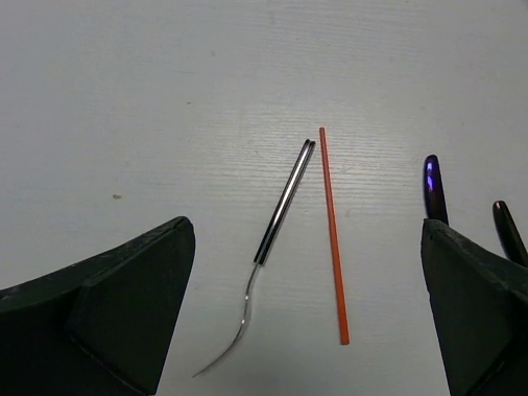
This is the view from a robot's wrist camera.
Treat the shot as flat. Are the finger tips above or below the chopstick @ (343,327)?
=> Above.
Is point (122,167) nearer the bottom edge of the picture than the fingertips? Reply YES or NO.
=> NO.
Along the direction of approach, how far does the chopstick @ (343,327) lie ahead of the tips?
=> 1.6 inches.
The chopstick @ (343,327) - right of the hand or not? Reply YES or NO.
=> YES.
